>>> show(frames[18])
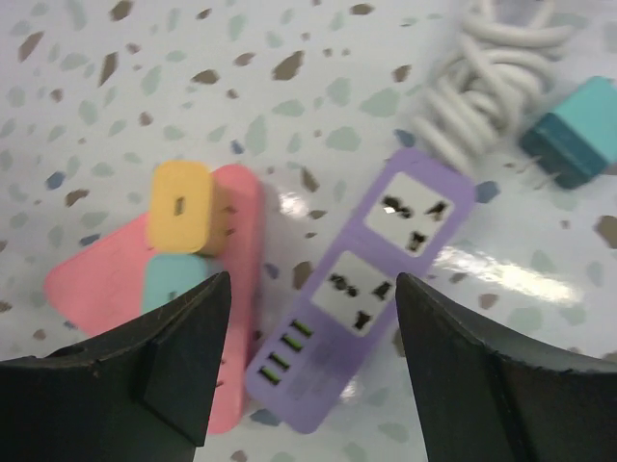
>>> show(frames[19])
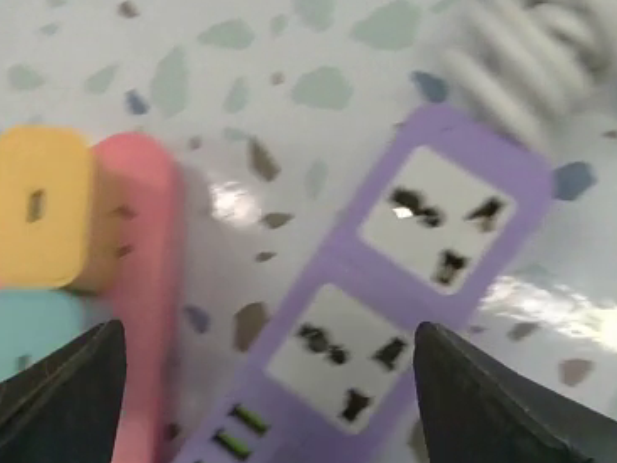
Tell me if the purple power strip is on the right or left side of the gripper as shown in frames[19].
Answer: Right
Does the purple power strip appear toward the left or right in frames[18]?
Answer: Right
